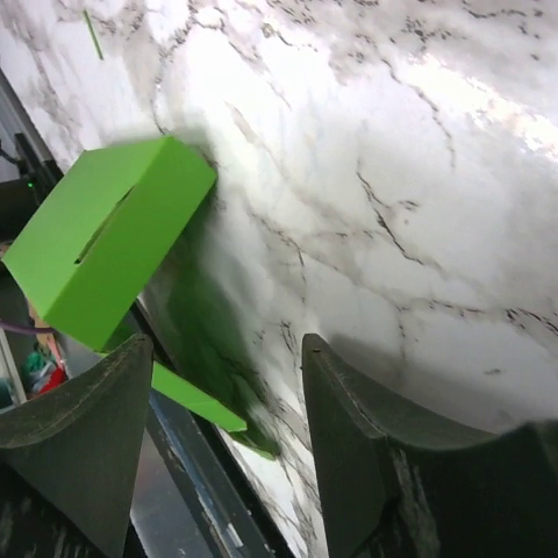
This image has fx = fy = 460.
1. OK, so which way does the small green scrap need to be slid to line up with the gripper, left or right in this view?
right
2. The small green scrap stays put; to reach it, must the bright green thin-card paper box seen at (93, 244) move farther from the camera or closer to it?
farther
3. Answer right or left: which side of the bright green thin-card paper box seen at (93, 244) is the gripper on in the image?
right
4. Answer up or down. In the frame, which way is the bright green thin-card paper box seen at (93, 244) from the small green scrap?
down
